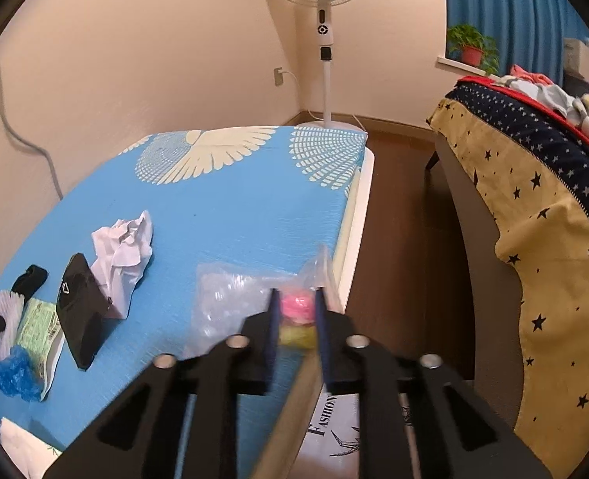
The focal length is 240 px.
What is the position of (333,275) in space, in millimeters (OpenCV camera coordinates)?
(25, 23, 151)

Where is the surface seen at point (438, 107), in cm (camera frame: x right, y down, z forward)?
(52.2, -47.9, 66.3)

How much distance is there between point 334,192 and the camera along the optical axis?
0.210 metres

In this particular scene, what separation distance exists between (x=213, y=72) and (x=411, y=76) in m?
0.961

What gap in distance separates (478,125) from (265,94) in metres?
0.811

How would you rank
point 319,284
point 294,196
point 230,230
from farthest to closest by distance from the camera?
1. point 294,196
2. point 230,230
3. point 319,284

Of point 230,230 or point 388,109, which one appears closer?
point 230,230

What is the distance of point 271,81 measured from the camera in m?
0.878

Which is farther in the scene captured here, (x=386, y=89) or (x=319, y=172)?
(x=386, y=89)

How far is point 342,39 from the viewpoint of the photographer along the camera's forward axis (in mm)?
878

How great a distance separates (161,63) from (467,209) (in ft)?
2.526

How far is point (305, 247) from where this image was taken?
0.168 meters

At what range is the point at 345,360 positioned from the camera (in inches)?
2.83

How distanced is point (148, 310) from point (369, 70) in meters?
1.321

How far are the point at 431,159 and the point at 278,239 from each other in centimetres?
92.8

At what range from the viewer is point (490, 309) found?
0.859 ft

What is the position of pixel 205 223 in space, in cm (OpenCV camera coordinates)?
(-7.9, -1.4, 20.3)

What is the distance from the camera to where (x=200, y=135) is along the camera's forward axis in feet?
1.150

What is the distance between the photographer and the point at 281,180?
0.238m

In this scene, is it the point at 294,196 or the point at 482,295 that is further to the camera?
the point at 482,295

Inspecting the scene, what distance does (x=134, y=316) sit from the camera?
0.457 ft

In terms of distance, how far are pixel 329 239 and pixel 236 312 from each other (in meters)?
0.082

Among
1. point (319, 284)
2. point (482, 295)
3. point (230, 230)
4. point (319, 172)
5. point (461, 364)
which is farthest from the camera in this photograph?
point (461, 364)
